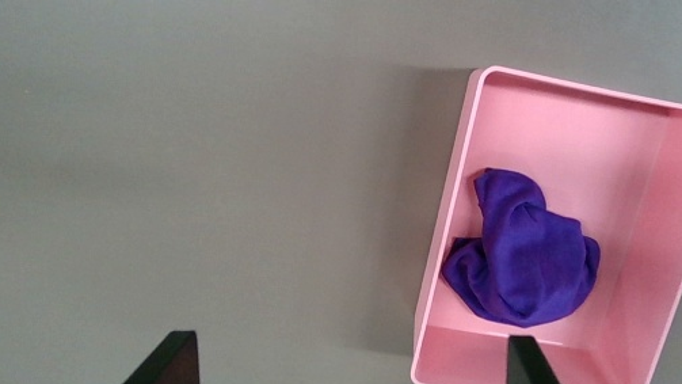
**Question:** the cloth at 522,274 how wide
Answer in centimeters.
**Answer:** 14.0 cm

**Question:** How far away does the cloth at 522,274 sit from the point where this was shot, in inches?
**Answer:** 21.0 in

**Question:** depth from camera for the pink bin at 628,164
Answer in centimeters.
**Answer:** 57.7 cm

